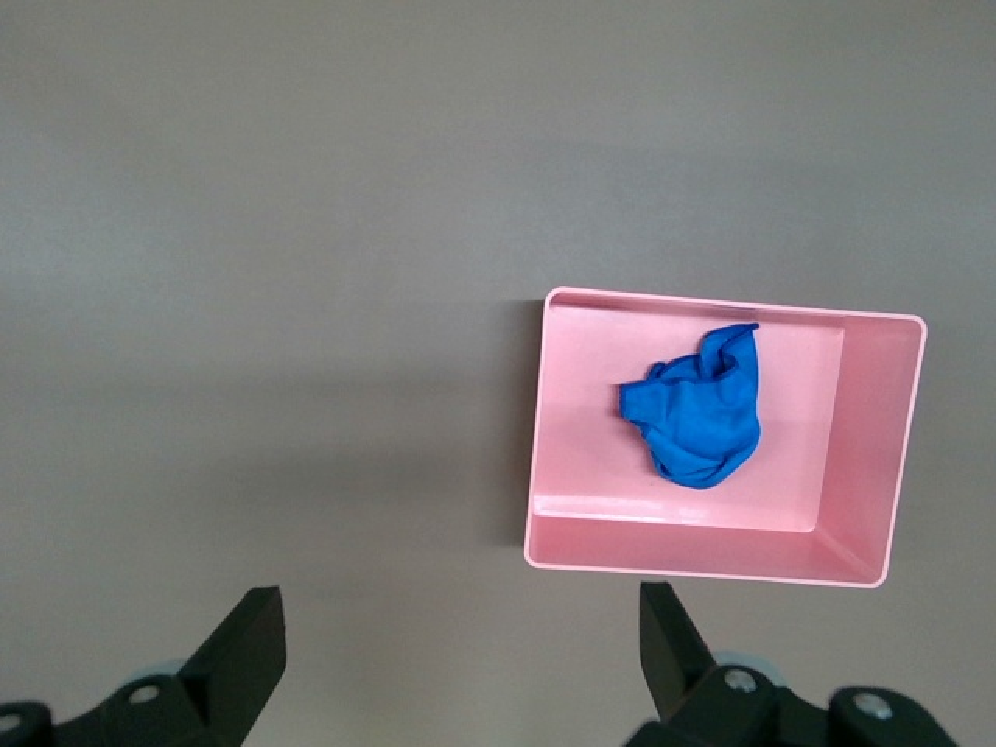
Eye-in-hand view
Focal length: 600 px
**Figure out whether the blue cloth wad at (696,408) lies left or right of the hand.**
Right.

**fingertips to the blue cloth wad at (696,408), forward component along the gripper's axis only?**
Around 0.395 m.

